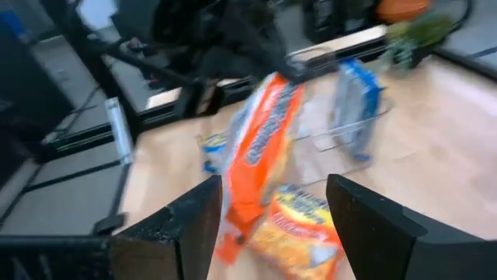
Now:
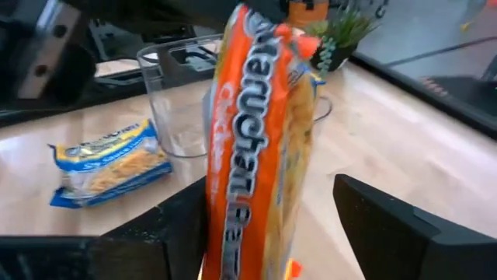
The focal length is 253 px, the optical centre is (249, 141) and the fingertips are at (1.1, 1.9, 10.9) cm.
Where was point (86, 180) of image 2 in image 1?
[220, 157]
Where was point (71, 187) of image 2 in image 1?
[211, 161]
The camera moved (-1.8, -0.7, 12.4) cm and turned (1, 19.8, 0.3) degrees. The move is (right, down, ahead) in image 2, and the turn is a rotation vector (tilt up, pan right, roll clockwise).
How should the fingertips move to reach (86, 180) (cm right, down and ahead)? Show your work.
Match in image 1: (220, 157)
Lens distortion: small
Corrected for the turn = (220, 157) rotated by (-1, -19.8, -0.3) degrees = (124, 164)
Shift in x = 124 − 86 = 38 px
Pixels from centre = 124 − 249 = -125 px
Depth = (focal length × move right − pixels from centre × move ahead) ÷ shift = (253 × (-1.8) − (-125) × 12.4) ÷ 38 = (-455.4 − (-1550)) ÷ 38 = 1094.6 ÷ 38 = 28.8 cm
Right of the camera ≈ -18.8 cm
Down from the camera ≈ 4.5 cm
From the fingertips = (right, down, depth) − fingertips = (-18.8, 4.5, 28.8) − (1.1, 1.9, 10.9) = (-19.9, 2.6, 17.9) cm
Between the fingers? no
